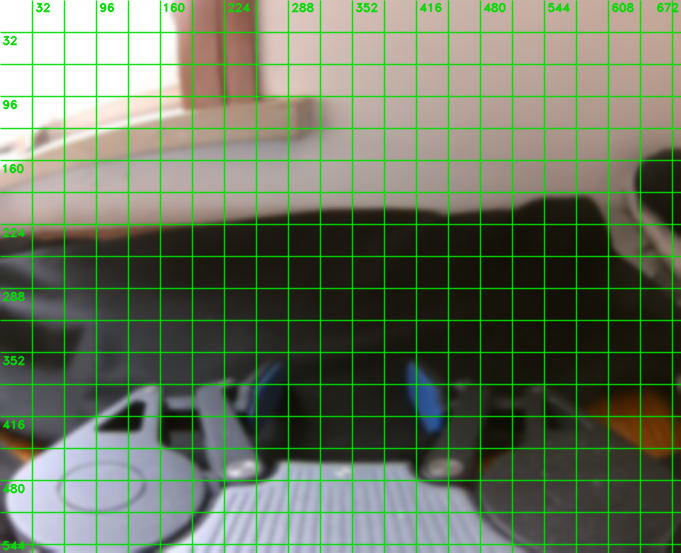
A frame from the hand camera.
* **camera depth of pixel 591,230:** 0.23 m
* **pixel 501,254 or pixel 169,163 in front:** pixel 501,254
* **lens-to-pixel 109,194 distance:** 0.30 m
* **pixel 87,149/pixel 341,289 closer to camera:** pixel 341,289
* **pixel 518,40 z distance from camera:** 0.20 m
